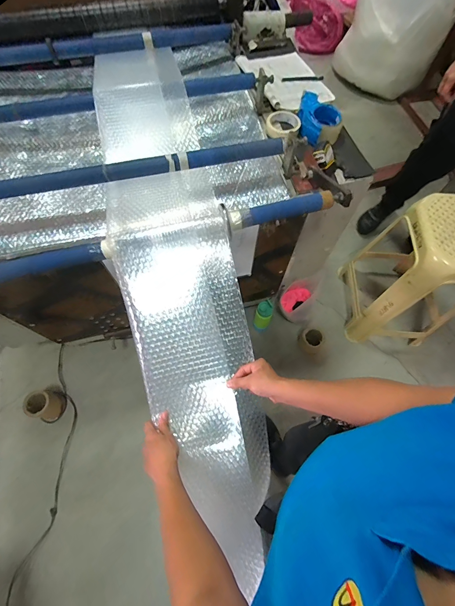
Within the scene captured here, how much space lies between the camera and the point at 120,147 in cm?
68.6

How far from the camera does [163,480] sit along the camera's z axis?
1.468 feet

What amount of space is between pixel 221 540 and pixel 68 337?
0.971 m

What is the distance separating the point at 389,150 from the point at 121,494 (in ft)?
9.187

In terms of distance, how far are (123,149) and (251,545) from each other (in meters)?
0.873

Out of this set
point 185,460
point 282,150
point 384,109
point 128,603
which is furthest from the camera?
point 384,109

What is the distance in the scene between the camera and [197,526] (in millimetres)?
379

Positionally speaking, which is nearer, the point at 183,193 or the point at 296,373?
the point at 183,193

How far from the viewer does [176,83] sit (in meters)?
0.751

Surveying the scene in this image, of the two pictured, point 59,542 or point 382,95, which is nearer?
point 59,542

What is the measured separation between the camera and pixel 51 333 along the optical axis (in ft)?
3.558

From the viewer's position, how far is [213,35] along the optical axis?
2.986 ft

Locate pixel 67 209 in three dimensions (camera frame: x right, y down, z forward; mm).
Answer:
(-394, -229, 703)

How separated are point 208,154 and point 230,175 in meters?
0.105

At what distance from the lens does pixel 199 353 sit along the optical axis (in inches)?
22.58

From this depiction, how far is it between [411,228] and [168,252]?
888mm

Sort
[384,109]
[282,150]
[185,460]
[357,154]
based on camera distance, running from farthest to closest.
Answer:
[384,109]
[357,154]
[282,150]
[185,460]

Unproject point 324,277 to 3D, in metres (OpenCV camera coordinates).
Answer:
(0.502, -0.130, 1.448)

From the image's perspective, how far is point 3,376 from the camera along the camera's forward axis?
1.263 metres

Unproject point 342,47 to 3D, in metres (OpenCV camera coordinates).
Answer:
(0.825, -1.832, 2.043)

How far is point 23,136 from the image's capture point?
0.797 metres

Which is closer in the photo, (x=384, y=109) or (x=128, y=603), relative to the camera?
(x=128, y=603)
